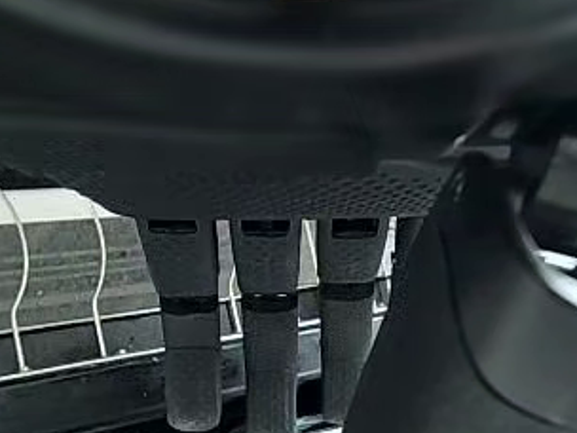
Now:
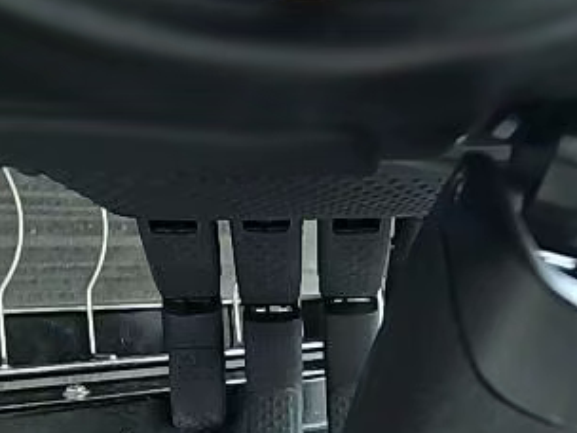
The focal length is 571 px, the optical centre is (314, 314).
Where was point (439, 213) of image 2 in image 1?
on the gripper
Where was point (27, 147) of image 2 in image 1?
on the gripper
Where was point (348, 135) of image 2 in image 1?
on the gripper
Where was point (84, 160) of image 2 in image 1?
on the gripper
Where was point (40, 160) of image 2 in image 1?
on the gripper
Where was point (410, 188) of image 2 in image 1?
on the gripper
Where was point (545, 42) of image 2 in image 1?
on the gripper
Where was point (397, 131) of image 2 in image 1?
on the gripper
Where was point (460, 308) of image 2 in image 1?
on the gripper
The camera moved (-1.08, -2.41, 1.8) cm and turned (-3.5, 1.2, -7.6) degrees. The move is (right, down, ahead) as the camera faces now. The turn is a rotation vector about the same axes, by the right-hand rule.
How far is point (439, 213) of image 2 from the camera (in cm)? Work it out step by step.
Match in image 1: it moves with the camera, so can't triangulate
Depth by eye ~ 7.0 cm
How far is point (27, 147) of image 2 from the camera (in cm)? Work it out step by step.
Match in image 1: it moves with the camera, so can't triangulate
Depth by eye ~ 6.6 cm
